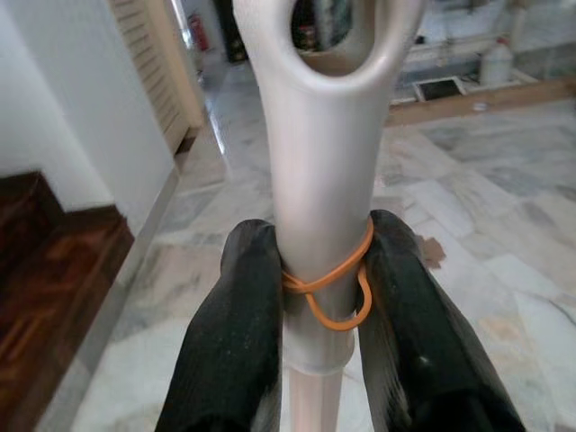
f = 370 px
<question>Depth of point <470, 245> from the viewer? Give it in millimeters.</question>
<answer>about 1159 mm</answer>
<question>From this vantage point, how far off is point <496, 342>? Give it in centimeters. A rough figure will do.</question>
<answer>about 90 cm</answer>
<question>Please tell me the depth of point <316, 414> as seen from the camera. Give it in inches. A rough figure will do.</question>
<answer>about 5 in</answer>
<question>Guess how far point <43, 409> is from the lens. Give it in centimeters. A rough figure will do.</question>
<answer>about 84 cm</answer>
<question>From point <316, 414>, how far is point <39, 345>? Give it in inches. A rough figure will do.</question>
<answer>about 40 in</answer>
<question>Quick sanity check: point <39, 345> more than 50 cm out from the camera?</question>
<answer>yes</answer>
